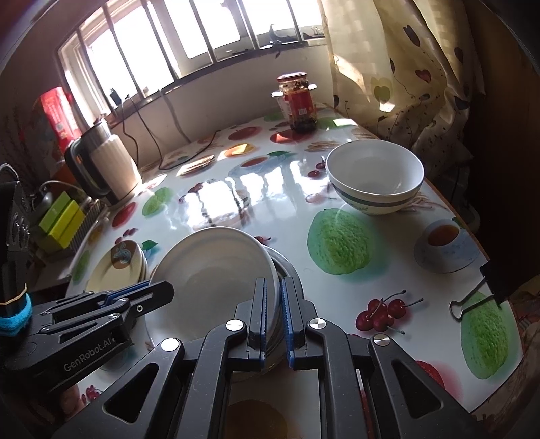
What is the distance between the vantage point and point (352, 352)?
2.50 inches

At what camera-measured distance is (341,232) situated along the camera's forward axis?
0.223 meters

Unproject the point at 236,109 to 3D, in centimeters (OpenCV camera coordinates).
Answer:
(-10.7, -39.0, 58.7)

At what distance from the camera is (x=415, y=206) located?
21.1cm

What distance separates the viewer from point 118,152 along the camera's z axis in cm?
41.5

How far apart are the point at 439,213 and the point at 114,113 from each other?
0.937 m

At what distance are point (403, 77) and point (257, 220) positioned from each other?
0.550 metres

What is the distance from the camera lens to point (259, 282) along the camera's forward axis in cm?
11.1

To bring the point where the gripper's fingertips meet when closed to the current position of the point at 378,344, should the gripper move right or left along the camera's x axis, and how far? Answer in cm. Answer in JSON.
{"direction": "right", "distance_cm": 3.9}

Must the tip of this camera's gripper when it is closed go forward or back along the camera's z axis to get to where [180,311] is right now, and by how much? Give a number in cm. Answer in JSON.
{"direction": "forward", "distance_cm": 2.3}

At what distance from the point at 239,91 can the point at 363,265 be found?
2.044 ft

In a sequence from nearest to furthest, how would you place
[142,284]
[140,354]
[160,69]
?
[142,284] → [140,354] → [160,69]

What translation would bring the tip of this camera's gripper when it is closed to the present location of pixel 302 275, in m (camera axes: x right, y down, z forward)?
(0.031, 0.010, 0.073)

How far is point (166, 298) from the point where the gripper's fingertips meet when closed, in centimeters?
8.3

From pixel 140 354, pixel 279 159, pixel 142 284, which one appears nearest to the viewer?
pixel 142 284

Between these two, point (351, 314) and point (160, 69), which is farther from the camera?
point (160, 69)

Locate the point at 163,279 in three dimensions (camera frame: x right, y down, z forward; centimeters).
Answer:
(-8.8, 4.1, 15.3)

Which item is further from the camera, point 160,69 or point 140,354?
point 160,69

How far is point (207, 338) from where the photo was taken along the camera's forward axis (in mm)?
69

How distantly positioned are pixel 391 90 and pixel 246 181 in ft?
1.404

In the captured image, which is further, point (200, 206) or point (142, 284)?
point (200, 206)

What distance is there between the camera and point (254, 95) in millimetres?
561

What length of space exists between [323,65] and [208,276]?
695 millimetres

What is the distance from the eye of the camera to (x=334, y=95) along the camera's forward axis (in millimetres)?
497

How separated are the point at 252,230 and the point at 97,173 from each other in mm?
460

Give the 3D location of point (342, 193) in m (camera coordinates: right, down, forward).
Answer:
(0.072, -0.036, 0.195)

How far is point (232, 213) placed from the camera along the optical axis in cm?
29.7
